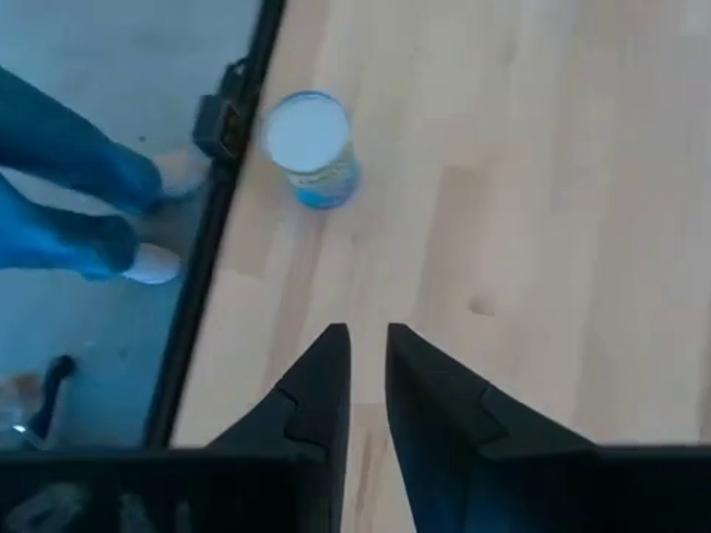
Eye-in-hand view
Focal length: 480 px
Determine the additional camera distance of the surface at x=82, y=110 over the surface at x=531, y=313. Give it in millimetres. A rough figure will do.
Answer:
1061 mm
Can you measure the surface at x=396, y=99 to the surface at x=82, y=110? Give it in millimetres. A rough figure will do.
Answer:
1410 mm
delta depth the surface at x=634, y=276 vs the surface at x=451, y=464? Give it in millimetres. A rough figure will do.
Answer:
339 mm
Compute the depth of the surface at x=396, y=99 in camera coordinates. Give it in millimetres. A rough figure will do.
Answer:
466 mm
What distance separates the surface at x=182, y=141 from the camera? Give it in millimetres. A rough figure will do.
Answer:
1421 mm
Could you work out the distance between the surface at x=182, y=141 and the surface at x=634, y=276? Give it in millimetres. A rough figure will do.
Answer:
1319 mm
